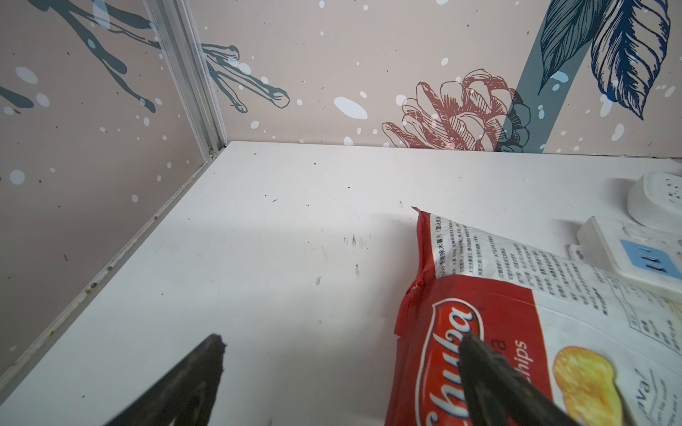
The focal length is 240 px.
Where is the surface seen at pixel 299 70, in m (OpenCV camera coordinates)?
(-0.069, -0.220, 0.412)

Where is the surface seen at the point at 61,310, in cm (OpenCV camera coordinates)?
(-30.1, 10.5, 25.9)

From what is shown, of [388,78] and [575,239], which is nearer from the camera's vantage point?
[575,239]

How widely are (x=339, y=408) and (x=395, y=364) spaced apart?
0.049 m

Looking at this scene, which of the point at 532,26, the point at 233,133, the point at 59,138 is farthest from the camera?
the point at 233,133

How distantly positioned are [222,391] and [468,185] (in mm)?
357

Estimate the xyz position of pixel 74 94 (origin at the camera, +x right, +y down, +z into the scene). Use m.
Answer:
(-0.290, -0.115, 0.261)

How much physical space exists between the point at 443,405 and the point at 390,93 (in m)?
0.418

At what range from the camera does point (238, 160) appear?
0.395m

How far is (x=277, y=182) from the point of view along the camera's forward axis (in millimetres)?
351

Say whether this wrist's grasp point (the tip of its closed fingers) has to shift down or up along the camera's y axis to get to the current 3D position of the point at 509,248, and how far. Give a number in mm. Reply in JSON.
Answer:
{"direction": "up", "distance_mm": 23}

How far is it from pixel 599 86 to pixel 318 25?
46.7 centimetres

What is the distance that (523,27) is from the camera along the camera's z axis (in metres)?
0.358

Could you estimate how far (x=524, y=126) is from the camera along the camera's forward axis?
1.432 feet

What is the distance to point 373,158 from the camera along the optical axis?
1.316 feet

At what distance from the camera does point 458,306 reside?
143mm

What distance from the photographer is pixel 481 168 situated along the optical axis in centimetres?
38.2

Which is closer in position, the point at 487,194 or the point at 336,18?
the point at 487,194

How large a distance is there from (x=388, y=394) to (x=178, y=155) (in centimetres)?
44.9

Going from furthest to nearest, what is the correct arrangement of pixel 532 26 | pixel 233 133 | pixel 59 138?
pixel 233 133 → pixel 532 26 → pixel 59 138

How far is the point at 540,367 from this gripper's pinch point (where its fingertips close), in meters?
0.112

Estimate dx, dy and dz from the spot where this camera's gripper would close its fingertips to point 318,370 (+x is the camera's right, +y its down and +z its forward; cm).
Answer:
(-1.5, 6.2, 8.3)

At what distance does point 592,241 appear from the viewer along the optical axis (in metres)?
0.249

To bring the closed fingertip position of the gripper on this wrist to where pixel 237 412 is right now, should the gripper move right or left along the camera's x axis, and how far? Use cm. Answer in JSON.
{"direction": "left", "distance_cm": 6.7}

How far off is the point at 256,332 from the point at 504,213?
31.0cm

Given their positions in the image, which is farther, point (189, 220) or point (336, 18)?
point (336, 18)

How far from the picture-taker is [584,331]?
13.2 centimetres
